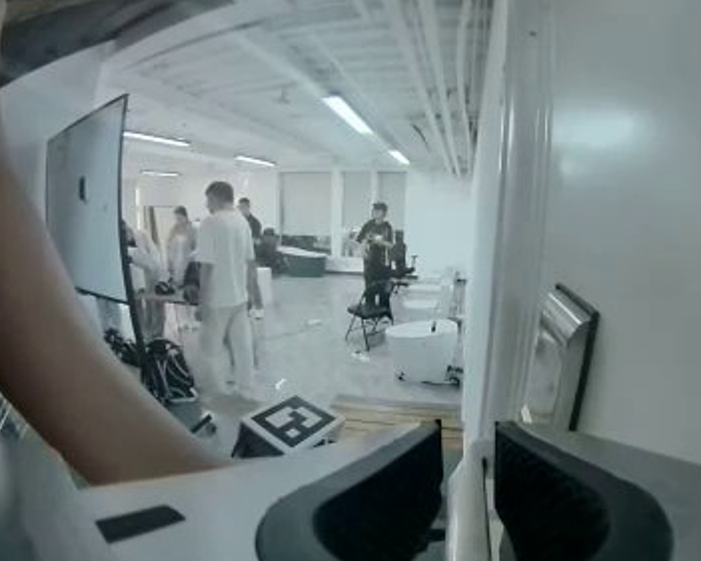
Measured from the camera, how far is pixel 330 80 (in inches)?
108.20

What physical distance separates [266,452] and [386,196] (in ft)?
14.17

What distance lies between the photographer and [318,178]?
442.0 cm

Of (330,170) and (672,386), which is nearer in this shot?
(672,386)

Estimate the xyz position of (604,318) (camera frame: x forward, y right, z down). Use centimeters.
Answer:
(10.9, 11.9, 2.0)

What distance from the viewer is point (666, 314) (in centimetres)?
6.3

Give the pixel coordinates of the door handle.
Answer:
[466, 538]

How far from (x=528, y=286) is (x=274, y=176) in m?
4.77

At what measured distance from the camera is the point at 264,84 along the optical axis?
9.389 feet

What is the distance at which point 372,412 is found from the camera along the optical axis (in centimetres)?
219.5

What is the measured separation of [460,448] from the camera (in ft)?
5.01

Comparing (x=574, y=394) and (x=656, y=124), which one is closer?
(x=656, y=124)

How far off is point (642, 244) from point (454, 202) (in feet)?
14.22

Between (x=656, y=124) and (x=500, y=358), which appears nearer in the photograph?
(x=656, y=124)

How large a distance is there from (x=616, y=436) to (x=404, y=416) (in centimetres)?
221.7

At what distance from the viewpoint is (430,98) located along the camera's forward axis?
2.35 meters

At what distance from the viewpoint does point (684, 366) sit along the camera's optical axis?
0.05 m

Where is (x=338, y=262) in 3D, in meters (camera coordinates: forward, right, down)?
(4.697, -0.186, -0.269)
